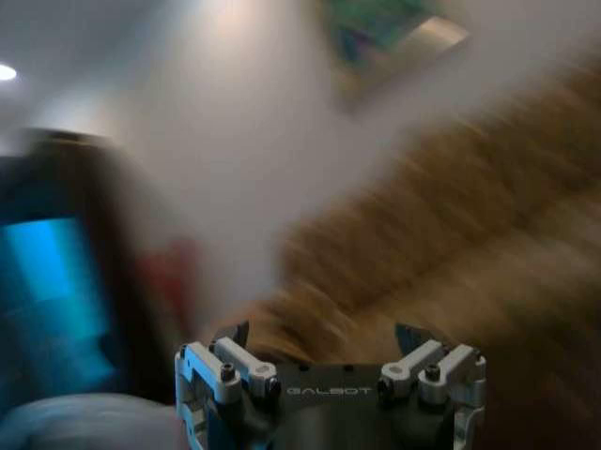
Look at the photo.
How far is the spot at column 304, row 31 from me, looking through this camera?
160 centimetres

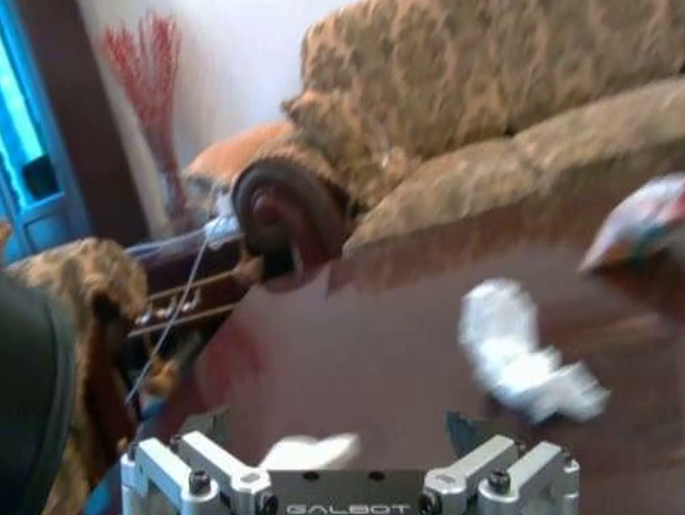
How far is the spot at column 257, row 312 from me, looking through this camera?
77 centimetres

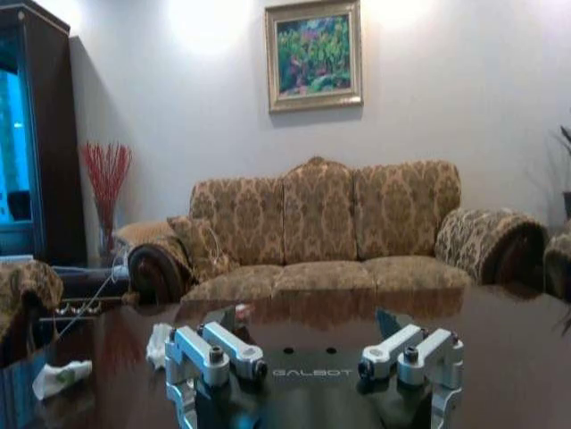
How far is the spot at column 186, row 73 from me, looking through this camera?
252 centimetres

